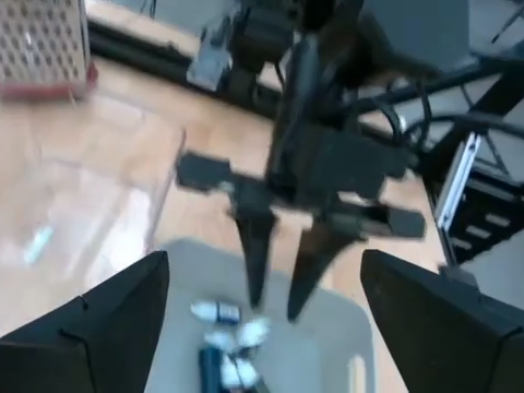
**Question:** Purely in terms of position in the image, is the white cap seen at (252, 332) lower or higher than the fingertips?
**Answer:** lower

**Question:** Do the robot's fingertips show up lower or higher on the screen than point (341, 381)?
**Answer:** higher

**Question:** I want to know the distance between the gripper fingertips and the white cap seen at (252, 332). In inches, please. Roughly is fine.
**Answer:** 10

